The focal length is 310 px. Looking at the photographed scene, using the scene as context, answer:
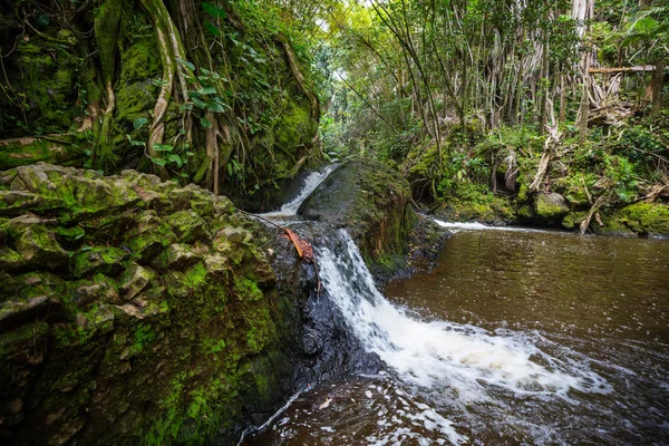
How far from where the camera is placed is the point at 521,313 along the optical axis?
3.84 m

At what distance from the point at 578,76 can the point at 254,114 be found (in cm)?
1307

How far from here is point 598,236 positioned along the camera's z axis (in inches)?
337

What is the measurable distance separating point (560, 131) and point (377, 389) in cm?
1260

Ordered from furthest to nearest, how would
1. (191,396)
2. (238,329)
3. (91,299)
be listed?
(238,329) → (191,396) → (91,299)

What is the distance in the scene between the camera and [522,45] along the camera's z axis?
11703mm

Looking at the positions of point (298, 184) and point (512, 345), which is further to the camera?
point (298, 184)

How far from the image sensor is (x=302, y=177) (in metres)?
7.07

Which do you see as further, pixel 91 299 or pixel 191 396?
pixel 191 396

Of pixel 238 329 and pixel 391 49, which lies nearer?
pixel 238 329

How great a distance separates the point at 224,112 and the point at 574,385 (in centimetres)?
478

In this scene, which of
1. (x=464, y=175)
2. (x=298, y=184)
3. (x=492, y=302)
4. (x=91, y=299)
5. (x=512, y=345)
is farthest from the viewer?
(x=464, y=175)

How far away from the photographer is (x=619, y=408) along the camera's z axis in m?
2.24

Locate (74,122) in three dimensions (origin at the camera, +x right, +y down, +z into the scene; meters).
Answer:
(-2.77, -1.08, 3.35)

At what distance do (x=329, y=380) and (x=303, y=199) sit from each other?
434cm

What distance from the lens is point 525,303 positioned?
4.13m

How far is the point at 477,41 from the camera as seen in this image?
39.3 ft

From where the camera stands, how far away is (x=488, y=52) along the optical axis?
12680 mm

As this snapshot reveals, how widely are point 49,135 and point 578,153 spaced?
517 inches

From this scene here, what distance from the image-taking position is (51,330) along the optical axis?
1.36 metres

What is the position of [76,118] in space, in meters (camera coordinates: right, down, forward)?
(-2.77, -1.12, 3.37)

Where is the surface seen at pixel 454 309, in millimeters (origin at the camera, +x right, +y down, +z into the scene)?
(1541, 1111, 4039)

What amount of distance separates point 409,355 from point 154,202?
8.50 feet
